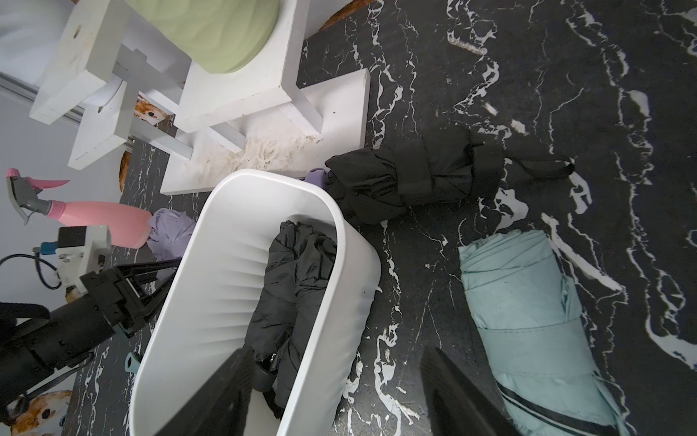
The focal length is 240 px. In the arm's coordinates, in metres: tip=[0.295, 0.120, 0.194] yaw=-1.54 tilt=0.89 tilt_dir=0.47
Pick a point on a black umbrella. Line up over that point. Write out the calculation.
Black umbrella: at (388, 179)
Spot straight below the gripper: (422, 329)
Offset right in the image ~ -0.010 m
Offset up in the image ~ 0.132 m
Image right, in the arm's axes = (cos(yaw), sin(yaw)) = (cos(-1.54), sin(-1.54)) = (0.031, -1.000)
Image up, in the arm's axes = (-sin(yaw), cos(yaw)) = (1.000, 0.031)
Move = offset right * image right + offset up * image up = -0.010 * (0.031, -1.000) + 0.132 * (1.000, 0.031) = (0.132, 0.014) m
Target = tip + move = (0.295, 0.120) + (0.132, 0.014) = (0.427, 0.134) m
Distance to move = sqrt(0.132**2 + 0.014**2) = 0.133 m
Lined up already (within 0.02 m)? 0.133 >= 0.02, so no
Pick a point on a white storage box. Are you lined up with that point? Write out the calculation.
White storage box: at (209, 307)
Spot straight below the gripper: (422, 329)
Offset right in the image ~ -0.206 m
Offset up in the image ~ 0.016 m
Image right, in the arm's axes = (cos(yaw), sin(yaw)) = (cos(-1.54), sin(-1.54)) = (0.031, -1.000)
Image up, in the arm's axes = (-sin(yaw), cos(yaw)) = (1.000, 0.031)
Move = offset right * image right + offset up * image up = -0.206 * (0.031, -1.000) + 0.016 * (1.000, 0.031) = (0.010, 0.206) m
Target = tip + move = (0.295, 0.120) + (0.010, 0.206) = (0.305, 0.326) m
Distance to move = sqrt(0.010**2 + 0.206**2) = 0.206 m
Lined up (within 0.02 m)? 0.206 >= 0.02, so no
